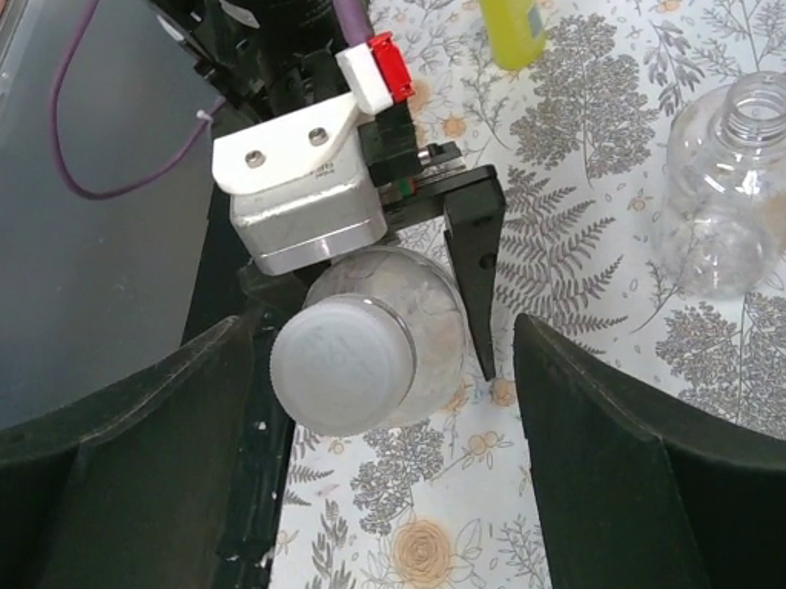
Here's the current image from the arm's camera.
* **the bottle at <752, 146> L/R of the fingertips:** right
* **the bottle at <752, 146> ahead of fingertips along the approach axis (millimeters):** 117
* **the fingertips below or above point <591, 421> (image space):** above
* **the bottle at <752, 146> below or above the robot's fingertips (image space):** above
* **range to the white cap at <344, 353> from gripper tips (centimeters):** 1.8
